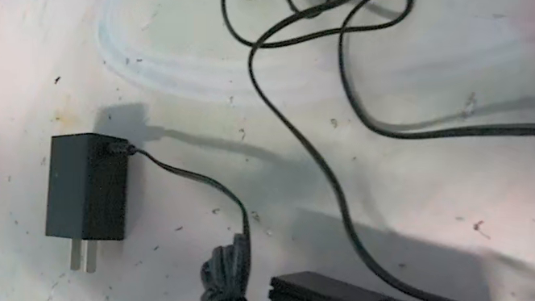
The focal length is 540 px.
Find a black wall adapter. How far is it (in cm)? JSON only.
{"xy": [85, 197], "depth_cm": 26.2}
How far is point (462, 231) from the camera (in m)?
0.177
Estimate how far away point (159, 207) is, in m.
0.264
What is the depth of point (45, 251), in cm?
32.1
